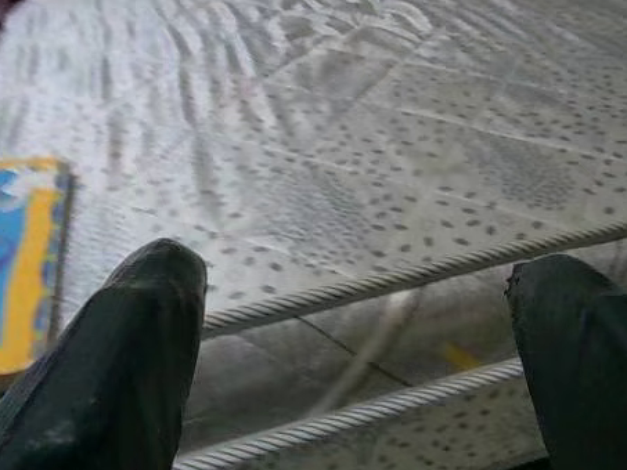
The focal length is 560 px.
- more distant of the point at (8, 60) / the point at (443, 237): point at (8, 60)
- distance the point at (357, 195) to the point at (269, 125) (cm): 12
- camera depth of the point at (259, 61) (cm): 55
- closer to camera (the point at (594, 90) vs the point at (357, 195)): point at (357, 195)
